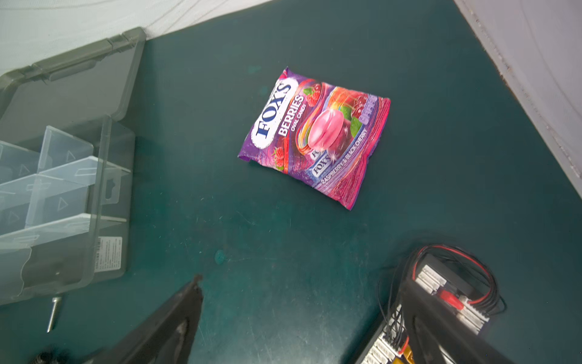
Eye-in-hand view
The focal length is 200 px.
1. If the goal is to get the thin screw @ (x=57, y=301) nearer the photo's vertical midline, should I tap its left or right side?
Left.
2. If the gripper pushed the thin screw @ (x=57, y=301) sideways away from itself, which way would the thin screw @ (x=57, y=301) slide, left or right, from the camera's view?
Left.
